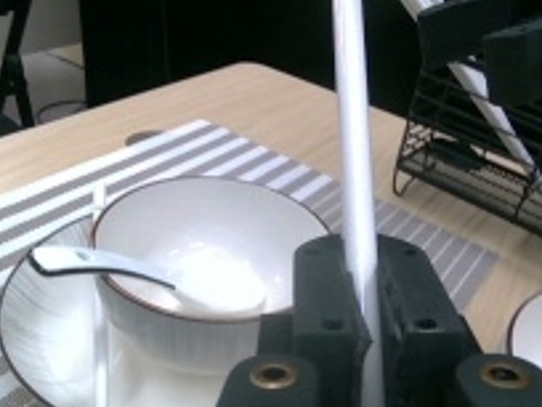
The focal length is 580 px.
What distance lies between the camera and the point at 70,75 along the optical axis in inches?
83.54

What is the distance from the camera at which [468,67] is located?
0.419 metres

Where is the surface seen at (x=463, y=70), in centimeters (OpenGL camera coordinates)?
(14.0, 9.6, -41.9)

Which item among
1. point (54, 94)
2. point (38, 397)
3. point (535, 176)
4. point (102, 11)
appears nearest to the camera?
point (38, 397)

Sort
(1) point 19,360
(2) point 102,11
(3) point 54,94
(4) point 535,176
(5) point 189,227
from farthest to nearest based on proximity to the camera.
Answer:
1. (3) point 54,94
2. (2) point 102,11
3. (4) point 535,176
4. (5) point 189,227
5. (1) point 19,360

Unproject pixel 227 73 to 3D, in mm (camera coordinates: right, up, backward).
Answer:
(-50, 149, -683)

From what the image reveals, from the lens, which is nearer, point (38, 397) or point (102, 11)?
point (38, 397)

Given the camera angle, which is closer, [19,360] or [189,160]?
[19,360]

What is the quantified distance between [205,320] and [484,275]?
257mm

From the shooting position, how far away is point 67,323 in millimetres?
306

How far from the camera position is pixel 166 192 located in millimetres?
312

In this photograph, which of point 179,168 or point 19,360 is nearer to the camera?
point 19,360

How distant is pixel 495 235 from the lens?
0.458m

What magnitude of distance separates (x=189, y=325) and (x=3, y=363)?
0.121 meters

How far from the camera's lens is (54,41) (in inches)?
79.83

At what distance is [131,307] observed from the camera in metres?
0.234

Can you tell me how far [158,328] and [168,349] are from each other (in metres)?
0.013

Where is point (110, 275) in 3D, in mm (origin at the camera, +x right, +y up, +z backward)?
(-66, -30, -241)

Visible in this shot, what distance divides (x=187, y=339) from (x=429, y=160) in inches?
12.76

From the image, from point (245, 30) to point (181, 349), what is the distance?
4.223 feet

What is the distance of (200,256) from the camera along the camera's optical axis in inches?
12.48

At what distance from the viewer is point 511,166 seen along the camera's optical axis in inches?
20.34

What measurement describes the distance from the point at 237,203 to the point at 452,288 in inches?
6.68
